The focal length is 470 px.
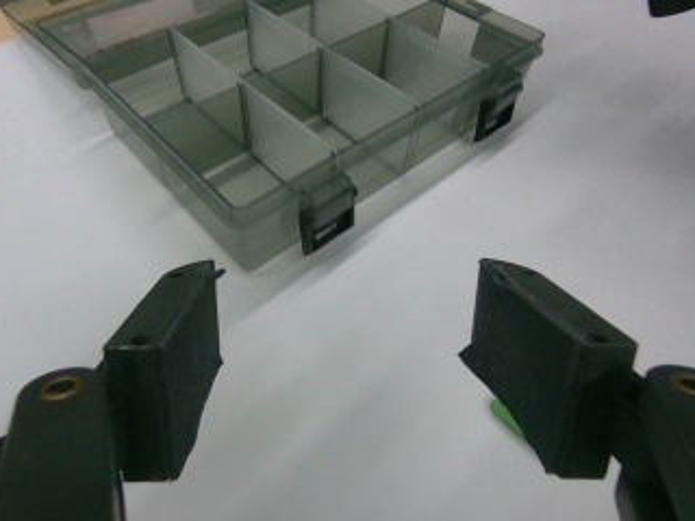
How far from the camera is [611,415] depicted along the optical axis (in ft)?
0.245

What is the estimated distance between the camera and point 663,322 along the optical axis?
20.3 centimetres

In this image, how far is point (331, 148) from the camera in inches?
7.22

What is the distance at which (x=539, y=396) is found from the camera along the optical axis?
0.082 metres

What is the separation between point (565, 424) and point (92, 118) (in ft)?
0.873

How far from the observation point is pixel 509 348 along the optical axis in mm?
91

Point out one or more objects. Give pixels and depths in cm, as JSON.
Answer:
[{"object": "latch", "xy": [329, 222], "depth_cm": 19.7}]

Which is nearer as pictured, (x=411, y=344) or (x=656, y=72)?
(x=411, y=344)

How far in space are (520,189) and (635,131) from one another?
0.095 m

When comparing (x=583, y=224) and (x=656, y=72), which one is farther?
(x=656, y=72)

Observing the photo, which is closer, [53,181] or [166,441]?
[166,441]

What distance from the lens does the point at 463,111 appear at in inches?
9.25

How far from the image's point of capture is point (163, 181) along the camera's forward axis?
0.705 ft

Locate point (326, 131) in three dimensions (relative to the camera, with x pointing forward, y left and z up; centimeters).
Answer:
(25.3, 1.1, 7.0)

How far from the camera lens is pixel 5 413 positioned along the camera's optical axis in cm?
15.3

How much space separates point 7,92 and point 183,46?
0.120m

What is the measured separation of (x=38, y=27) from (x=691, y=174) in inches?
15.51

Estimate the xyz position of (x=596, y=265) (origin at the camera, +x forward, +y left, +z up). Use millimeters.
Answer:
(218, -110, -2)
